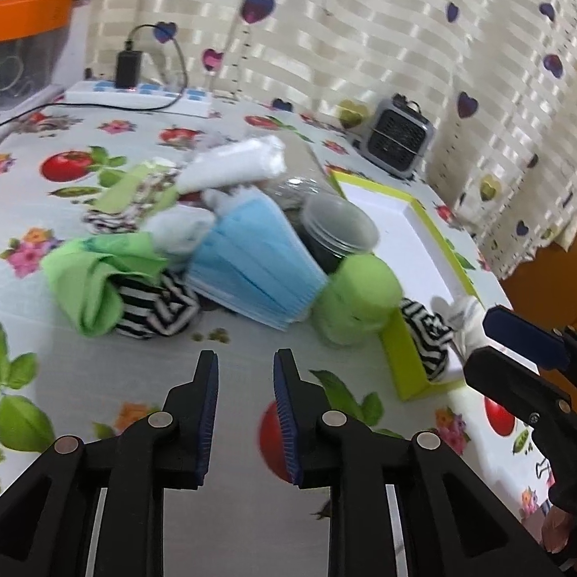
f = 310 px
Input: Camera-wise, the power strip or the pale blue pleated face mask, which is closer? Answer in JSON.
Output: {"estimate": "pale blue pleated face mask"}
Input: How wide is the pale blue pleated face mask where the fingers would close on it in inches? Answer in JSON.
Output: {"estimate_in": 3.3}
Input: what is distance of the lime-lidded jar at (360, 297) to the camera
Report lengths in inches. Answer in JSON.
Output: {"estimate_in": 7.7}
